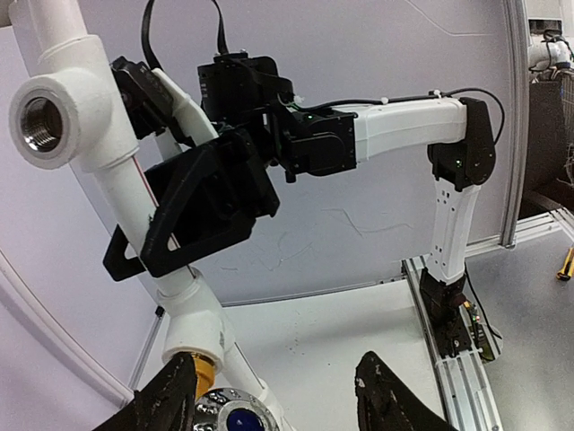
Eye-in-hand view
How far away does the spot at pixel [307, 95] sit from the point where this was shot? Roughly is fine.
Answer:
It's about 0.54m away.
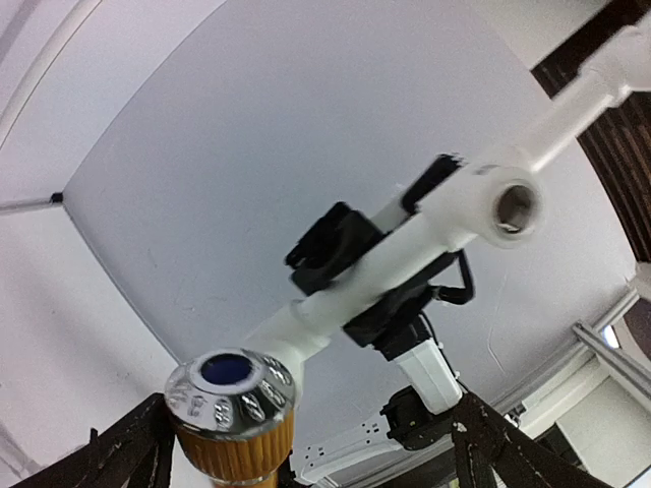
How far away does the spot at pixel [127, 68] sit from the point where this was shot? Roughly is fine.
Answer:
It's about 0.56m away.
